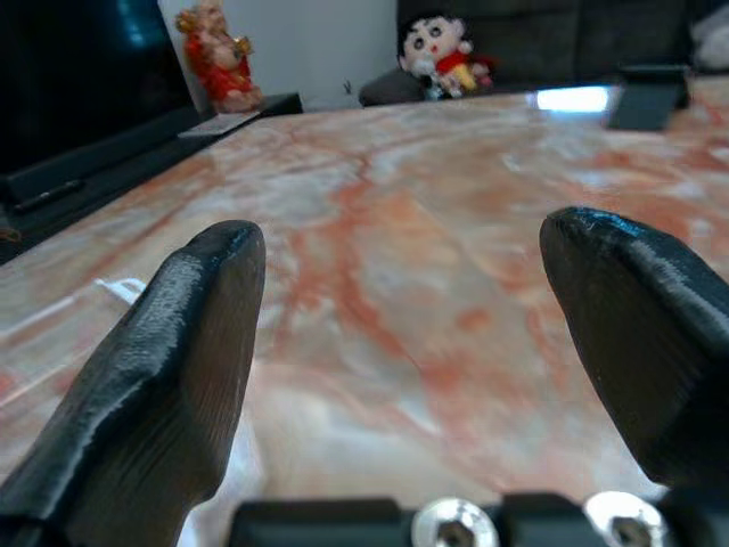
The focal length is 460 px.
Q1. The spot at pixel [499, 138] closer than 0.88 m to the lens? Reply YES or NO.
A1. YES

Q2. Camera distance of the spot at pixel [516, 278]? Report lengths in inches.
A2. 13.0 in

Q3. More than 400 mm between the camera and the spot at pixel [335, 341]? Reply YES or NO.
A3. NO

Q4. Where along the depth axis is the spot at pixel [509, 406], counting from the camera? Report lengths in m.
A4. 0.238 m

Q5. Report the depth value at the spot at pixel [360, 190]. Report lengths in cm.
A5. 51.7 cm

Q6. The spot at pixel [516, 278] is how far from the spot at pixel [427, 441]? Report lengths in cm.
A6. 15.0 cm

